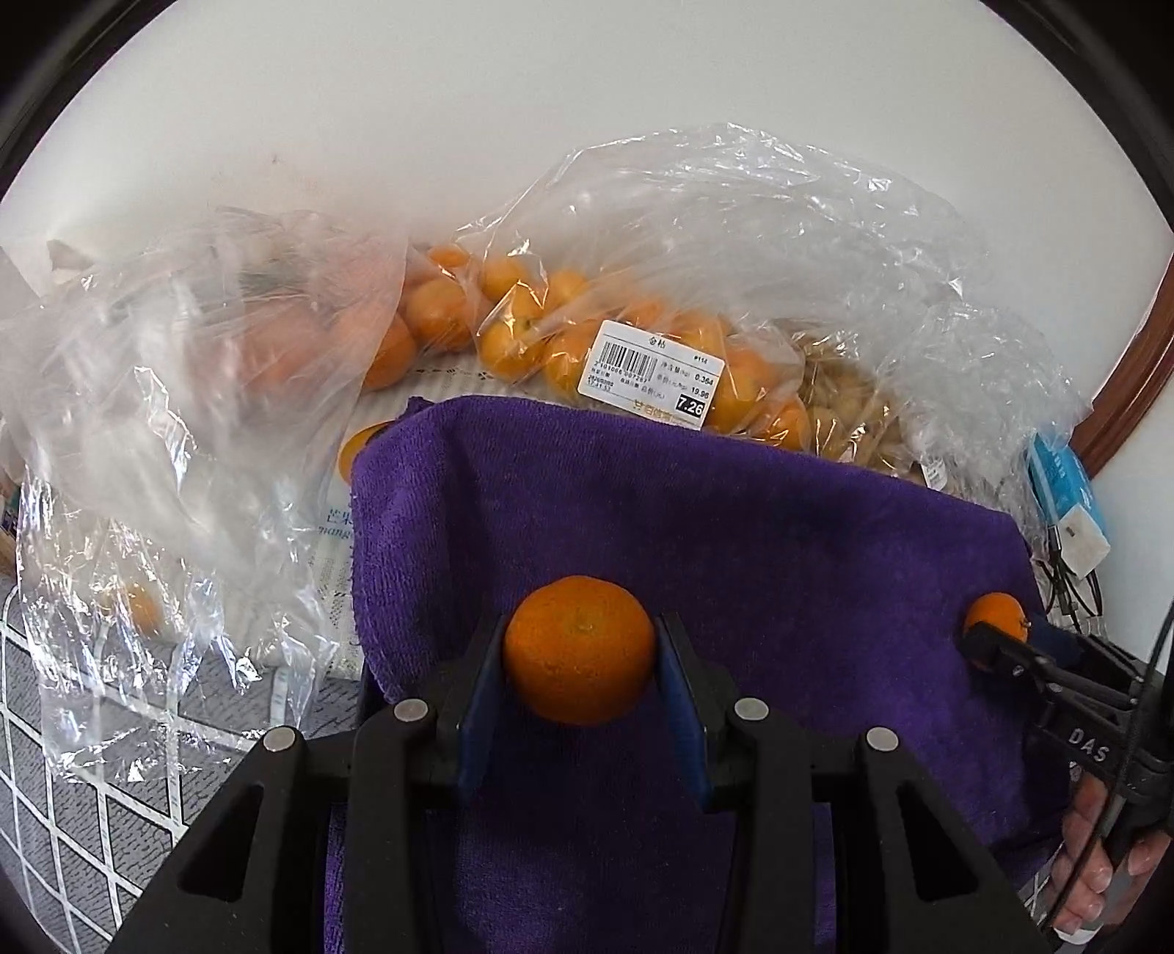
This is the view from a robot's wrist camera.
The width across the orange fruit @ column 580, row 641 works out to 0.036 metres.
Of the orange fruit @ column 580, row 641 and the purple towel @ column 829, row 581, the more remote from the camera is the purple towel.
